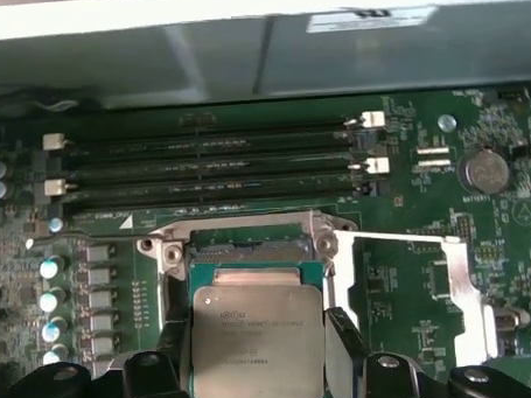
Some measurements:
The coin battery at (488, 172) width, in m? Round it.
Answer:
0.02 meters.
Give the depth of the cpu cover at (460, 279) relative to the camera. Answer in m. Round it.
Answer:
0.16 meters.
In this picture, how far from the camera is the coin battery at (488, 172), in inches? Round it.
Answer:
8 inches.
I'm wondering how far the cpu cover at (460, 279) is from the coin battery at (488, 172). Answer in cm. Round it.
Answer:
7 centimeters.
